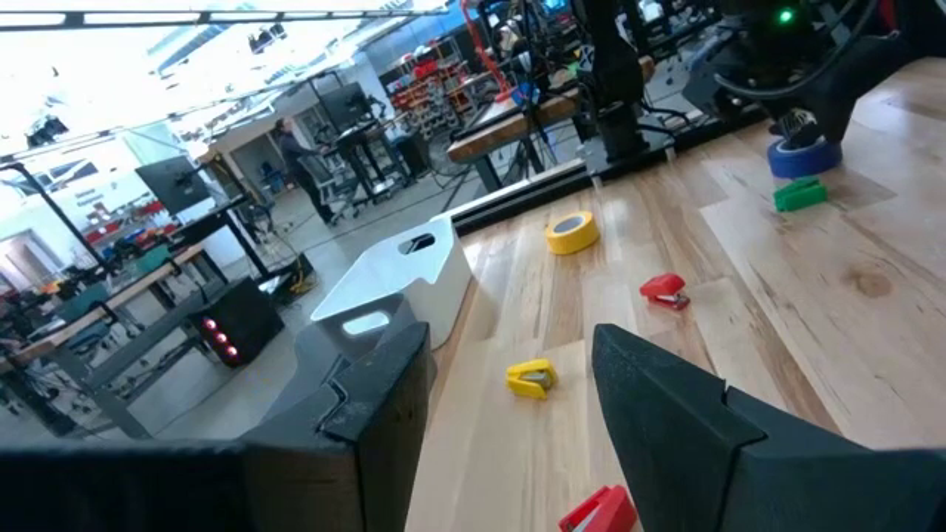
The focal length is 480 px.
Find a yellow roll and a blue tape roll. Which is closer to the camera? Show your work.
Yellow roll: pixel (569, 231), depth ~ 56.6 cm
Blue tape roll: pixel (800, 163), depth ~ 47.0 cm
Depths: 47.0 < 56.6
Answer: blue tape roll
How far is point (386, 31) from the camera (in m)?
4.982
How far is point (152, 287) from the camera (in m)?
3.478
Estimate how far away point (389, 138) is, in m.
5.165
